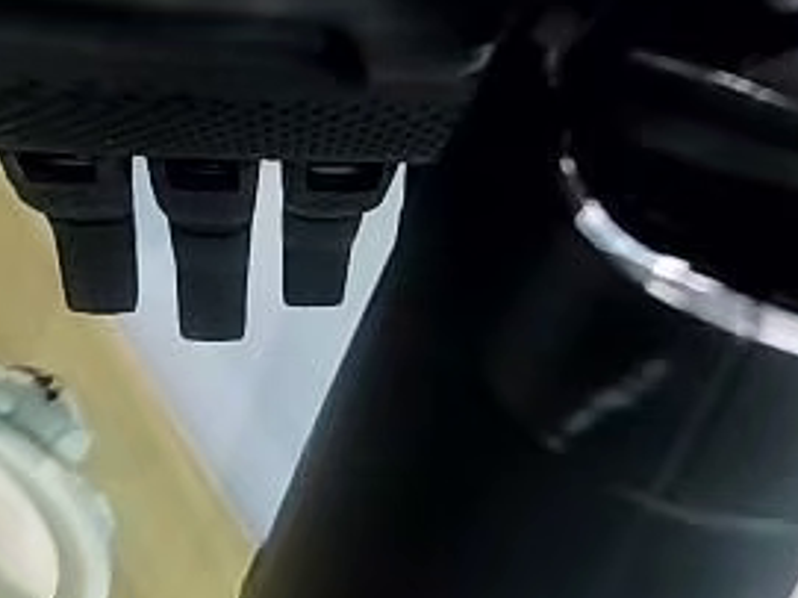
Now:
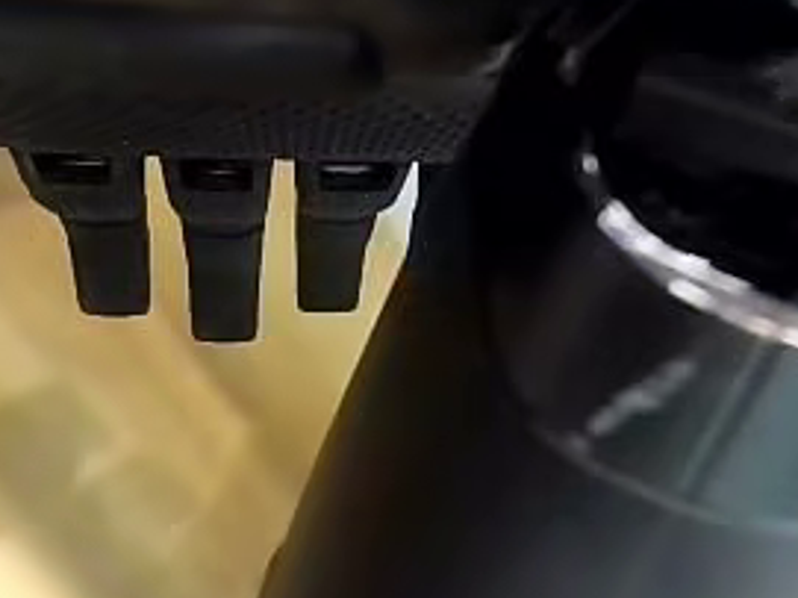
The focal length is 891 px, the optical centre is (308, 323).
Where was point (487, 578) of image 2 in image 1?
on the gripper
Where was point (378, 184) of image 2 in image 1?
on the gripper
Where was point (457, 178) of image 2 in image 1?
on the gripper
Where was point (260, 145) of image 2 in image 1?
on the gripper
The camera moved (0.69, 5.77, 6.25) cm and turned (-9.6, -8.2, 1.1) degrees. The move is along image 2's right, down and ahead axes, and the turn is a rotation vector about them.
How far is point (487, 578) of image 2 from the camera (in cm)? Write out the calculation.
In image 1: it moves with the camera, so can't triangulate
Depth by eye: about 6.4 cm
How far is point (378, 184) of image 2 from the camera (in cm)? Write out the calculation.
In image 1: it moves with the camera, so can't triangulate
Depth by eye: about 12.7 cm
